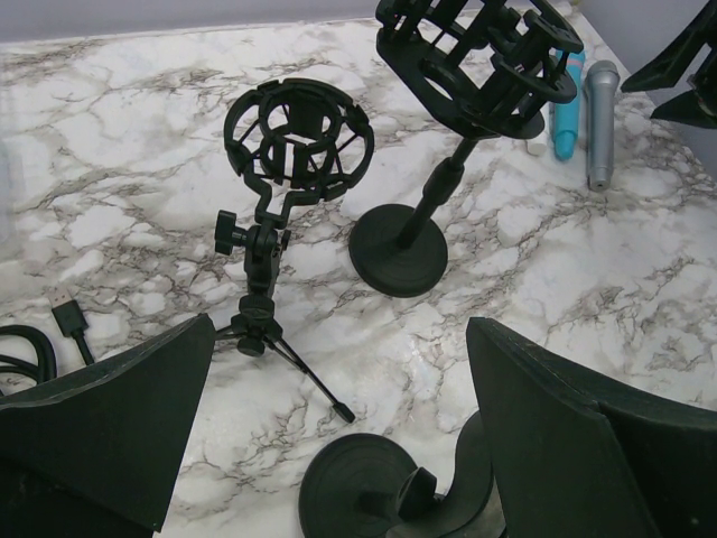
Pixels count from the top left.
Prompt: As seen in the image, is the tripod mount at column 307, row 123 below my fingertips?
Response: No

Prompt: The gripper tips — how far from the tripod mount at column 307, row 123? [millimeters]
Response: 194 mm

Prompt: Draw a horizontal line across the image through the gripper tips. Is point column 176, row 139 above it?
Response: Yes

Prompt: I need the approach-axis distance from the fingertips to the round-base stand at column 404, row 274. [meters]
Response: 0.215 m

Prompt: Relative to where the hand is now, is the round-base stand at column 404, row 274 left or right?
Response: Right

